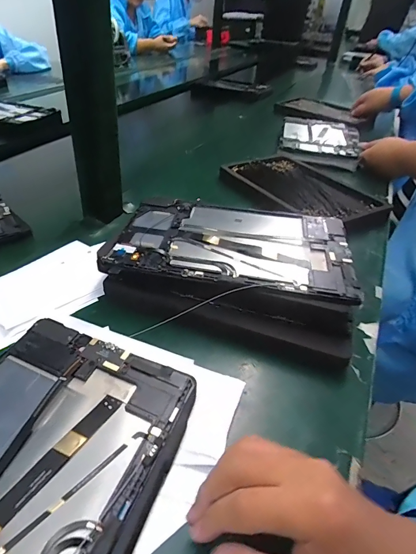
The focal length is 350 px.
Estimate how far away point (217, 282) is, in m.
0.352
